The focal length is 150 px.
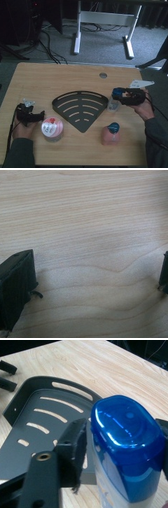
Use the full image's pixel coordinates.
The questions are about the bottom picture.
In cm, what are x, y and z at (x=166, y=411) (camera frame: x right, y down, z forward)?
(17.2, -2.6, 29.7)

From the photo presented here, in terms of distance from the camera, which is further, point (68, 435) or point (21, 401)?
point (21, 401)

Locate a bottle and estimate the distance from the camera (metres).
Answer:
(127, 445), 0.070 metres

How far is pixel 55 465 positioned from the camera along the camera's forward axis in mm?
66

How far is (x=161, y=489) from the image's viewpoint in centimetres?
20.3

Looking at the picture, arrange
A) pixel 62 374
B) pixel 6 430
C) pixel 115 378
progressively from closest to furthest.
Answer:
pixel 6 430, pixel 115 378, pixel 62 374

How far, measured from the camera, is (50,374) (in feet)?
1.45

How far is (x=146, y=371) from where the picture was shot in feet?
1.32

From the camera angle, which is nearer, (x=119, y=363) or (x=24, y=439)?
(x=24, y=439)

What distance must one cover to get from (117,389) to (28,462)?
249 millimetres

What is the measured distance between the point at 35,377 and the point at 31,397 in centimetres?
4.6

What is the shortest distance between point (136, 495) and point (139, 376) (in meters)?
0.38

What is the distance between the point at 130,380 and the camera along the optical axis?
0.38 metres

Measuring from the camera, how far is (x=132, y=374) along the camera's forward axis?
0.40 meters

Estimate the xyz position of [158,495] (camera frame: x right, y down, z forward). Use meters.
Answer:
(0.104, 0.100, 0.199)

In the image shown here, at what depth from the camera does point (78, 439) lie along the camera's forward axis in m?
0.08

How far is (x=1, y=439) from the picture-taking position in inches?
11.93
